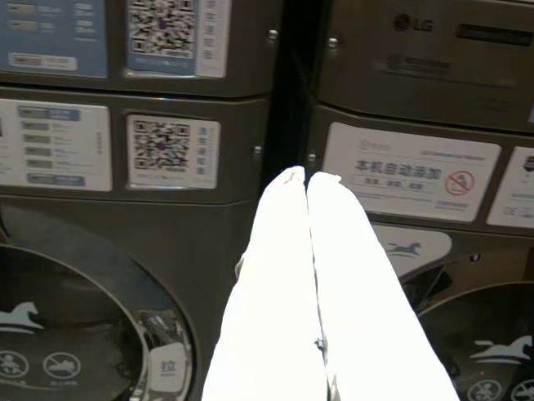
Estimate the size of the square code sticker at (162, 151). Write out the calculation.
True size ≈ 10.3 cm
Edge pixels: (128, 151), (218, 151)
Size in the image = 218 - 128 = 90 px
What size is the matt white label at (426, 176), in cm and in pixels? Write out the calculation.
True size ≈ 19.5 cm
Edge pixels: (324, 163), (486, 185)
Size in the image = √((486 - 324)² + (185 - 163)²) = 163 px
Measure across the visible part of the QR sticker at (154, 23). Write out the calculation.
True size ≈ 6.6 cm
Edge pixels: (129, 22), (196, 26)
Size in the image = √((196 - 129)² + (26 - 22)²) = 67 px
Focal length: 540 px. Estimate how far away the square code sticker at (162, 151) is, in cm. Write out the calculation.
Depth = focal length · true size / size in the image = 540 · 10.3 / 90 = 61.8 cm
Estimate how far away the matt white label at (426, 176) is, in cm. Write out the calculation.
Depth = focal length · true size / size in the image = 540 · 19.5 / 163 = 64.6 cm
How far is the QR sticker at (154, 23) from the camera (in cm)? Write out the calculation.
Depth = focal length · true size / size in the image = 540 · 6.6 / 67 = 53.2 cm
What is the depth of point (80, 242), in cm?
67.8
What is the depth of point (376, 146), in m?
0.610
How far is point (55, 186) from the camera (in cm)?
62.1
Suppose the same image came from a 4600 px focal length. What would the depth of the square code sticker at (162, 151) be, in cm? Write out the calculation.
Depth = focal length · true size / size in the image = 4600 · 10.3 / 90 = 526.4 cm
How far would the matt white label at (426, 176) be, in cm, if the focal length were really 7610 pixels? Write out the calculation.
Depth = focal length · true size / size in the image = 7610 · 19.5 / 163 = 910.4 cm
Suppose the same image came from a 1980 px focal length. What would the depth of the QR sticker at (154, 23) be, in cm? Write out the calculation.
Depth = focal length · true size / size in the image = 1980 · 6.6 / 67 = 195.0 cm
